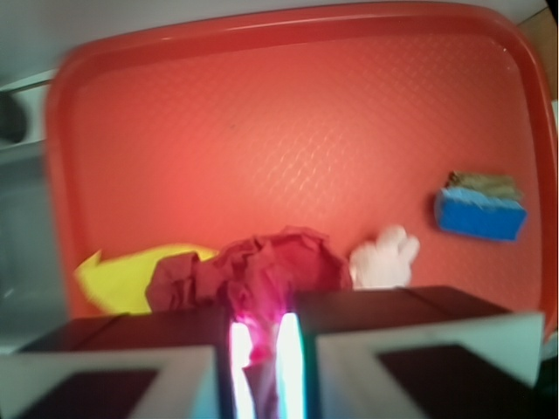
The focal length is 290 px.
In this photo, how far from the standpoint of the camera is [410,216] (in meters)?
0.225

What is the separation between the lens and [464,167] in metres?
0.224

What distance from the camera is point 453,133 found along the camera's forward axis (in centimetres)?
22.3

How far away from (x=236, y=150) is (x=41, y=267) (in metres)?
0.193

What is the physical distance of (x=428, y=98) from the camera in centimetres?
22.1

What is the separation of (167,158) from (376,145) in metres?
0.163

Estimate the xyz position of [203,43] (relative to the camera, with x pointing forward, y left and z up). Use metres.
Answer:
(0.213, 0.047, 0.129)

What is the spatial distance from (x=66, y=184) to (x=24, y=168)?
49mm

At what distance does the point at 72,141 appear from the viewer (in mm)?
222

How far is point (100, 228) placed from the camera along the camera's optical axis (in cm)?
22.5

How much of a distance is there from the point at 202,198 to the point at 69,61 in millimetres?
151

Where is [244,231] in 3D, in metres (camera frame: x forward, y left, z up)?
(0.225, 0.016, -0.014)

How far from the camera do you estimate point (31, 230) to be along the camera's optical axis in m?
0.231

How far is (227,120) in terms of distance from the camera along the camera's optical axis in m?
0.221
